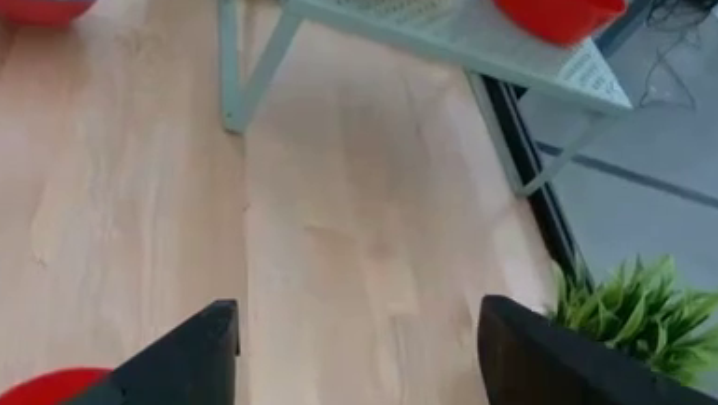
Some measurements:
The photo places the surface at 198,275 at a depth of 38.8 centimeters.
From the viewpoint of this photo, the surface at 528,56 is 50.7 centimeters away.
The direct distance between the surface at 437,12 and the surface at 53,284 works out to 34.2 centimeters.
The z-distance from the camera to the surface at 437,12 is 48.0 centimeters.
